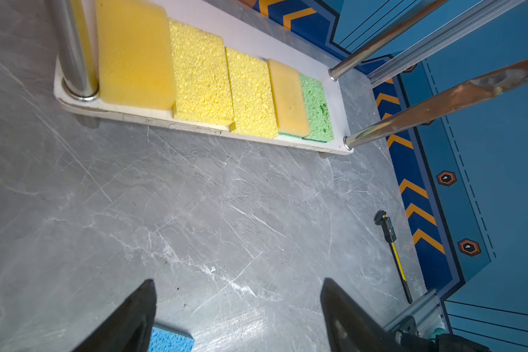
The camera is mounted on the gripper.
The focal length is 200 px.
If the arm picks up objects in order from the left of the image to the right, which does it grab first, the blue sponge at pixel (170, 344) or the green sponge at pixel (313, 91)?
The blue sponge.
Which of the blue sponge at pixel (170, 344) or the green sponge at pixel (313, 91) could the wrist camera touch with a shorter straight move?
The blue sponge.
Answer false or true: in the wrist camera view, the gripper is to the left of the green sponge at pixel (313, 91).
True.
